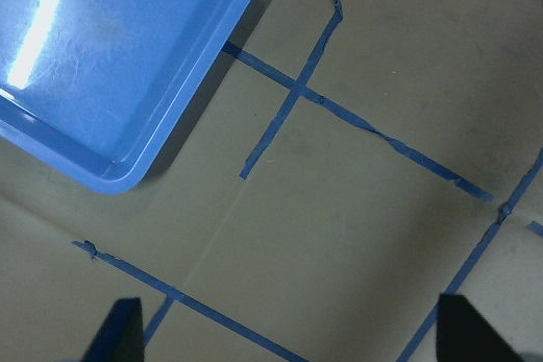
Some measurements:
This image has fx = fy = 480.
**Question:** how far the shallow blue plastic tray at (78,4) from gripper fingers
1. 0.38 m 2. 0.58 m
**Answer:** 1.

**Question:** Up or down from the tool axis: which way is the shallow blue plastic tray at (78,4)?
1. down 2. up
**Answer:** 2.

